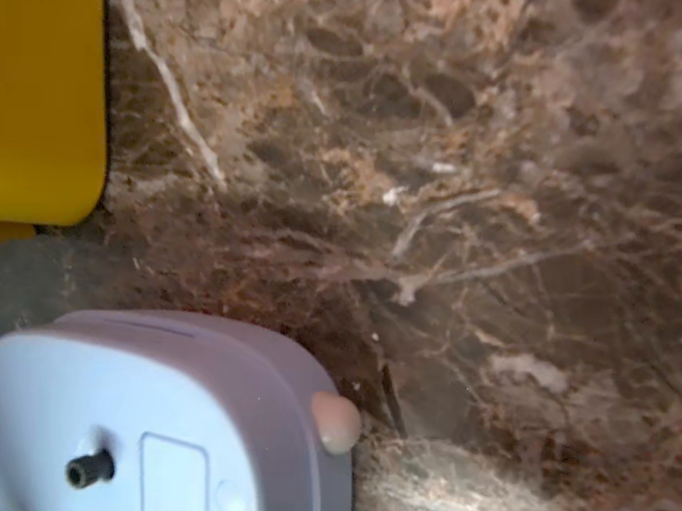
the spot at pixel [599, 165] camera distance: 10.7 cm
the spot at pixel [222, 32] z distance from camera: 14.6 cm
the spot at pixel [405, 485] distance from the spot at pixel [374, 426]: 1.5 cm
